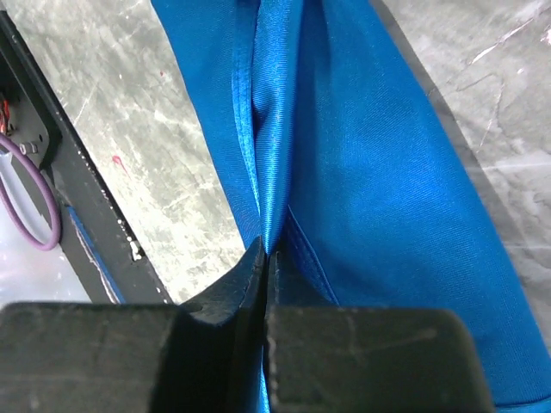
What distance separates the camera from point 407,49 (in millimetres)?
118

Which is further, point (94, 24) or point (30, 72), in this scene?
point (30, 72)

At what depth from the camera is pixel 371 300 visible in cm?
14.8

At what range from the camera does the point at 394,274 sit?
0.455ft

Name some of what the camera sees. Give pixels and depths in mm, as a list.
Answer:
- napkin (387,172): 128 mm

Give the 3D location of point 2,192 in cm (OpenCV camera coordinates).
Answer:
(-31.1, -1.4, 37.2)

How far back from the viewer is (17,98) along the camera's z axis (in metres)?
0.282

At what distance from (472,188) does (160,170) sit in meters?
0.176

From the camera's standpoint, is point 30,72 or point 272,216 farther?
point 30,72

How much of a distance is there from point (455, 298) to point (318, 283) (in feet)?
0.187

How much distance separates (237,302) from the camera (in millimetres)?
79

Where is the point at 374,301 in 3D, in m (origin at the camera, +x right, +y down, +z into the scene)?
(0.040, 0.042, 0.148)

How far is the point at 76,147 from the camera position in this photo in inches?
10.61

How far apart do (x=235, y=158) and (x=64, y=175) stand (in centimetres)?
21.0

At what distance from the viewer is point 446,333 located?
0.032m

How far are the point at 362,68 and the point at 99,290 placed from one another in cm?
30.0

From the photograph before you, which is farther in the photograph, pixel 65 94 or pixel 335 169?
pixel 65 94

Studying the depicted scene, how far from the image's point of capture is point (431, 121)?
0.115 metres
